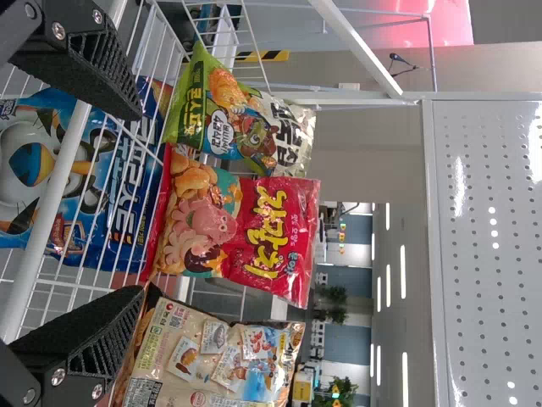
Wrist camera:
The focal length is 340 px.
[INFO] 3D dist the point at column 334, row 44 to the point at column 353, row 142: 70.0 cm
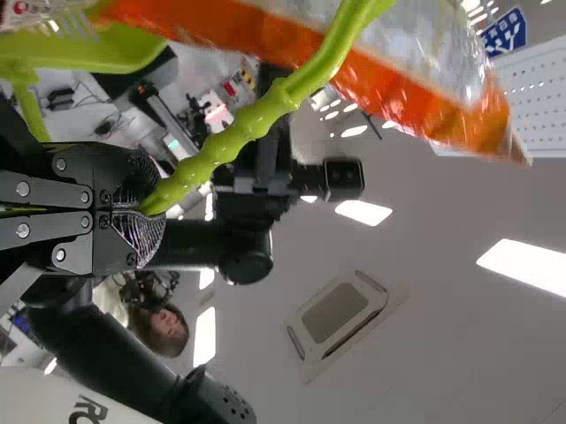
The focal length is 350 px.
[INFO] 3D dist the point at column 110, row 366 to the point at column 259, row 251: 23.2 cm
